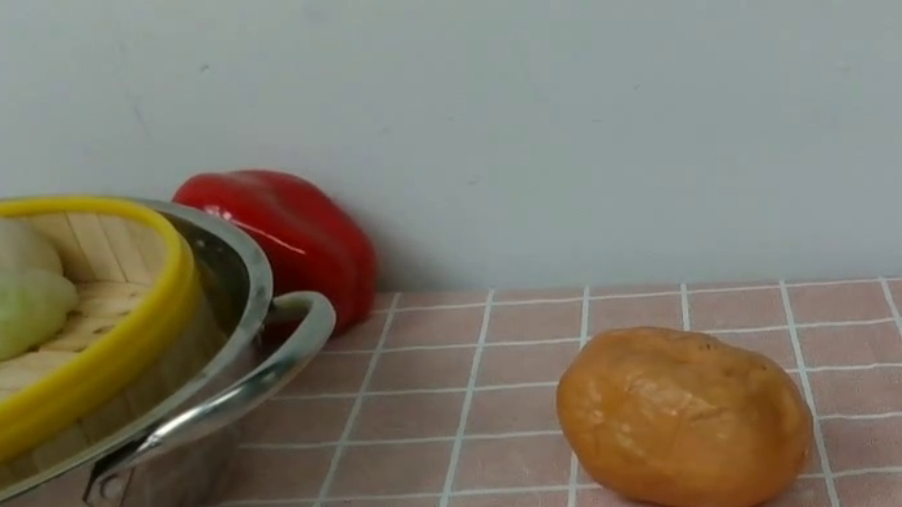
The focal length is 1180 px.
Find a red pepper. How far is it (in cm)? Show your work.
Location: (316, 246)
Opposite edges: (223, 174), (371, 307)
Size in the image = √((371 − 223)² + (307 − 174)²) = 199 px
Physical size ≈ 8.7 cm
Depth = focal length × physical size / size in the image = 1180 × 8.7 / 199 = 51.6 cm
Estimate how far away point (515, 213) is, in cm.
56.8
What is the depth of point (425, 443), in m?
0.473
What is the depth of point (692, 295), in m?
0.568
